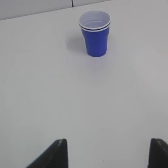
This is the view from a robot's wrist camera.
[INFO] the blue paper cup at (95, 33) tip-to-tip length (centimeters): 10.6
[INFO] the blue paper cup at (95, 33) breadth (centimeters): 5.9
